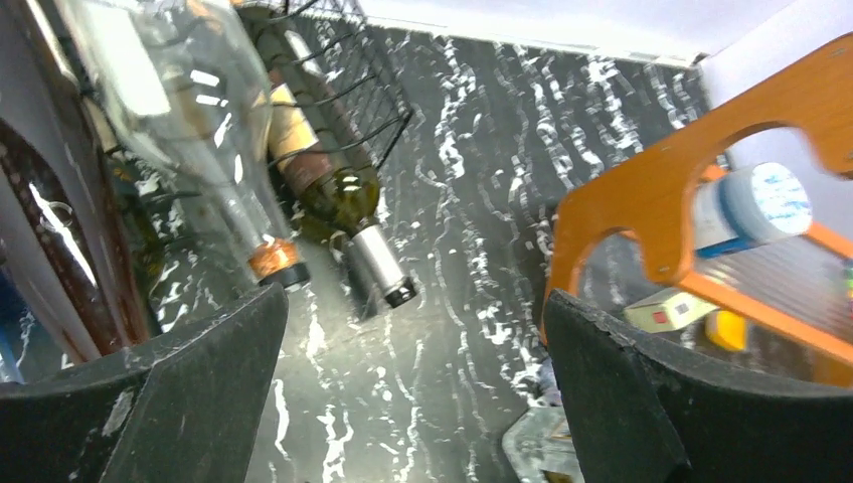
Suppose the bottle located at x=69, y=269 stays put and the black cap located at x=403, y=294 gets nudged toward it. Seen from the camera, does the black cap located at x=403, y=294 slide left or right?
left

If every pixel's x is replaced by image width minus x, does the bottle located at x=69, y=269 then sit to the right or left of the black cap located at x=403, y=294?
right

